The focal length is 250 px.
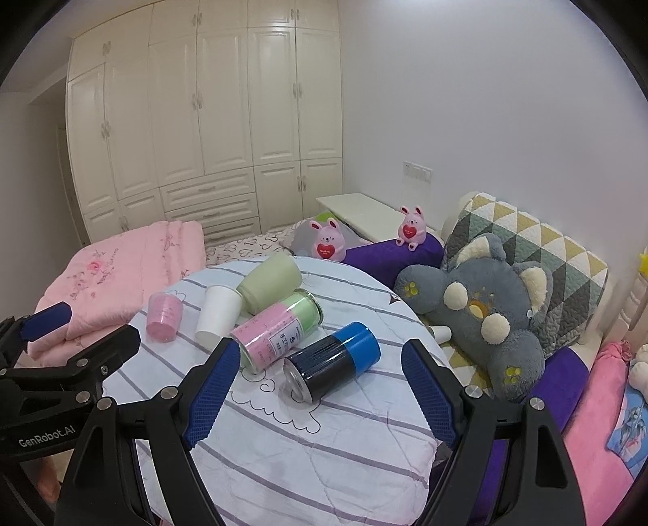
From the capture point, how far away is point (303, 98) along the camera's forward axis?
65.30 inches

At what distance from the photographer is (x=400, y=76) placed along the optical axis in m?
1.10

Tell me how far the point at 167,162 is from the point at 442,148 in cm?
188.6

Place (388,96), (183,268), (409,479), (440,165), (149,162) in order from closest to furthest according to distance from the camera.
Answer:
(409,479) < (183,268) < (440,165) < (388,96) < (149,162)

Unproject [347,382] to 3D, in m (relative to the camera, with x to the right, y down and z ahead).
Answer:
(0.036, 0.131, 0.294)

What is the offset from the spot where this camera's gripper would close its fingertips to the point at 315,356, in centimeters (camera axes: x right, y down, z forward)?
(-0.5, 5.5, 14.9)

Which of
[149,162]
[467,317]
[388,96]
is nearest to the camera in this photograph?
[467,317]

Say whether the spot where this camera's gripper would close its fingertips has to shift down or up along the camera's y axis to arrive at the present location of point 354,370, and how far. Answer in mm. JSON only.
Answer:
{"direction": "down", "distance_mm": 77}

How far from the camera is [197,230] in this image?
1.42 meters

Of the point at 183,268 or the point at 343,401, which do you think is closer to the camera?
the point at 343,401

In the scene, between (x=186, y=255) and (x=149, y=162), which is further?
(x=149, y=162)

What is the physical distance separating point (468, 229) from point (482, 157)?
39.9 cm

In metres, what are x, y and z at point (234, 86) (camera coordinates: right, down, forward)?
(-0.645, -1.456, 1.413)

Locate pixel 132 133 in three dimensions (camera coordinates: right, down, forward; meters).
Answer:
(-1.430, -1.104, 1.263)

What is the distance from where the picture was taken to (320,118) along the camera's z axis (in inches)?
70.94

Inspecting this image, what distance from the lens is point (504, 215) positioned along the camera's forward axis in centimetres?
73.3

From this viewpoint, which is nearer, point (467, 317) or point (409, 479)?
point (409, 479)

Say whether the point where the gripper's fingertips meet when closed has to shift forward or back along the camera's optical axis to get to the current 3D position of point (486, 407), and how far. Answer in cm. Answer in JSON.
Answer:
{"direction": "back", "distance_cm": 6.6}

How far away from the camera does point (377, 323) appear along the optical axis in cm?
40.1

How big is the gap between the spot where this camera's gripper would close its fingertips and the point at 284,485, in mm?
195

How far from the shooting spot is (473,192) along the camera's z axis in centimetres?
90.0

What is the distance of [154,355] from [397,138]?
64.43 inches

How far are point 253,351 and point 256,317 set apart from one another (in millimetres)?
53

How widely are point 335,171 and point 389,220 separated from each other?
3.115 feet

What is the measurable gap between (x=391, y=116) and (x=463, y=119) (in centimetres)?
58.2

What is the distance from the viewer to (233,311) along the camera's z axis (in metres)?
0.38

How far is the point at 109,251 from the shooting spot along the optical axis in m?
1.04
